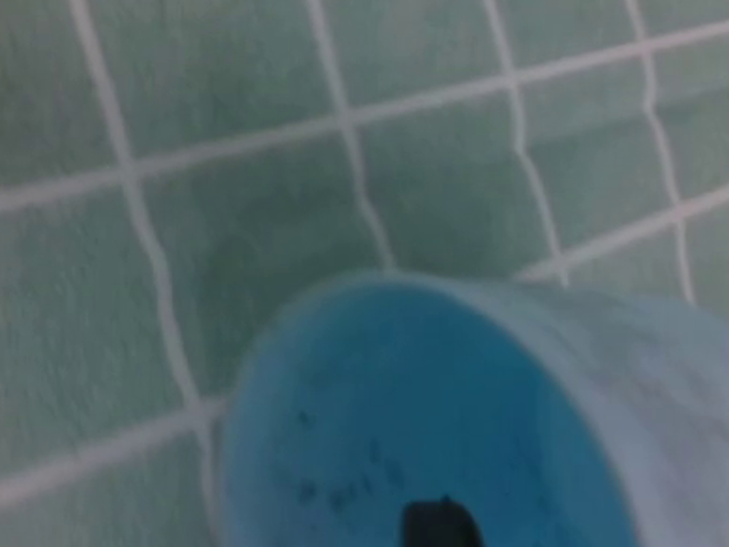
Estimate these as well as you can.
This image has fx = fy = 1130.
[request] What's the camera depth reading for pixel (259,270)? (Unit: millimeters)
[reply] 192
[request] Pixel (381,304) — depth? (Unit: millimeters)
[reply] 193
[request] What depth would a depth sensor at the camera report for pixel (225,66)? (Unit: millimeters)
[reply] 190
